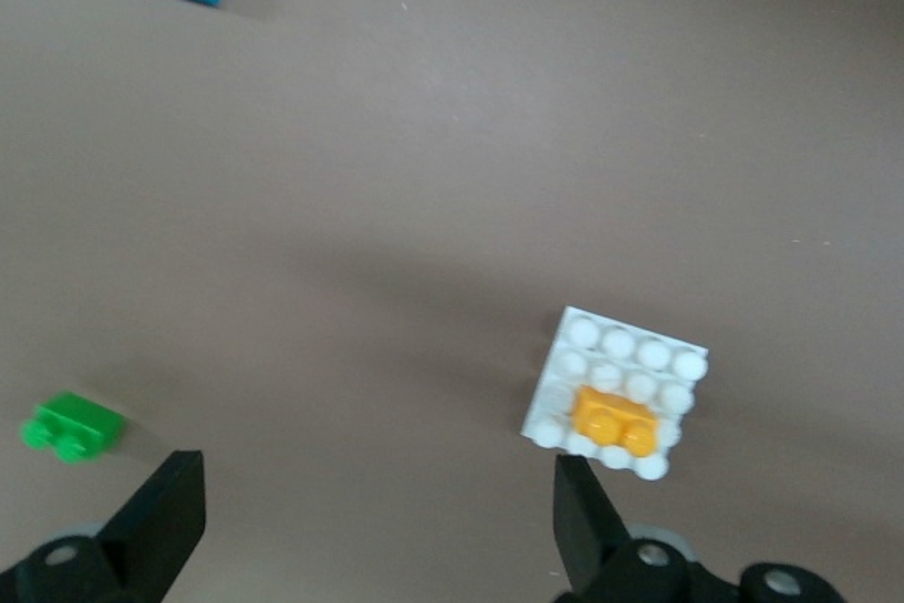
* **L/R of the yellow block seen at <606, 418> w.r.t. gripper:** Right.
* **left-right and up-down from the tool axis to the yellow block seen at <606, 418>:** Right: 16.4 cm / down: 11.0 cm.
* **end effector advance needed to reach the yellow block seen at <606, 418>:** 31.3 cm.
